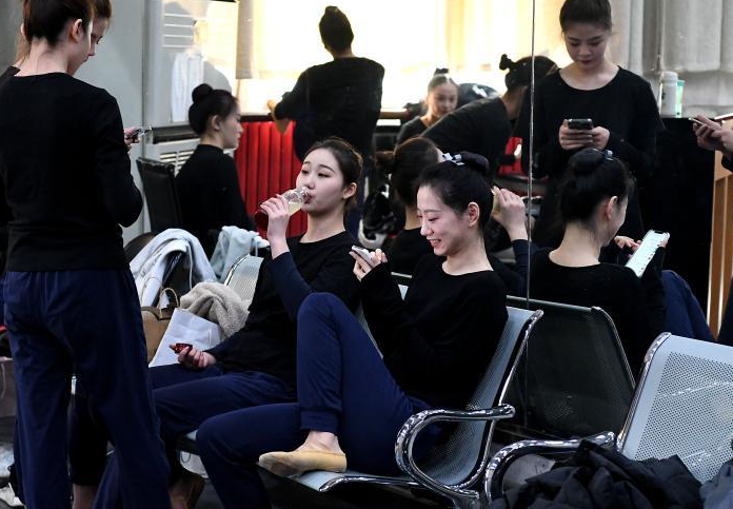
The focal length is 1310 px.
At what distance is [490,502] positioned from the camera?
3.11 meters

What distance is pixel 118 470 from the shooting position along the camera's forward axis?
3418 mm

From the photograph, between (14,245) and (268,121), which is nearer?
(14,245)

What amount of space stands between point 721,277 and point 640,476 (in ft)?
3.97

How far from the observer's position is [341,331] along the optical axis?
349 cm

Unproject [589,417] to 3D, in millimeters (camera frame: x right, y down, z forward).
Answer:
(667, 489, 3900)

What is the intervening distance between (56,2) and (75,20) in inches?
2.4

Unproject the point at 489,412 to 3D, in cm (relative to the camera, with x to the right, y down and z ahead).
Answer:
(32, 42, 344)

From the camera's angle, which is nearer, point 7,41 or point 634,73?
point 634,73

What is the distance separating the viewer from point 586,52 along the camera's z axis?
13.6 ft

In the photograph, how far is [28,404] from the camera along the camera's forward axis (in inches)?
131

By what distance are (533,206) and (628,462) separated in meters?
1.56

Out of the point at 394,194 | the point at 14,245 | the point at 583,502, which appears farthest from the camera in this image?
the point at 394,194

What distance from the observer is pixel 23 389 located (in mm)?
3320

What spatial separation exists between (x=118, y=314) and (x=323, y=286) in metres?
0.77

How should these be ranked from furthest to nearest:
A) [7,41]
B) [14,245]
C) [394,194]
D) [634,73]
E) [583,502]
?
1. [7,41]
2. [394,194]
3. [634,73]
4. [14,245]
5. [583,502]

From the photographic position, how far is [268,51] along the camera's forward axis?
5371 mm

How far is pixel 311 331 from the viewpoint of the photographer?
3488 millimetres

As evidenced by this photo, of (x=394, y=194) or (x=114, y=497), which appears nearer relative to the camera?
(x=114, y=497)

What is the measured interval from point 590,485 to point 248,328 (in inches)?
59.6

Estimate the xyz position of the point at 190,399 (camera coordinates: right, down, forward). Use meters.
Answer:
(-0.51, 0.42, 3.75)

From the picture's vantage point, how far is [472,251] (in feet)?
12.1

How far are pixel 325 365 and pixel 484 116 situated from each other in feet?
4.53
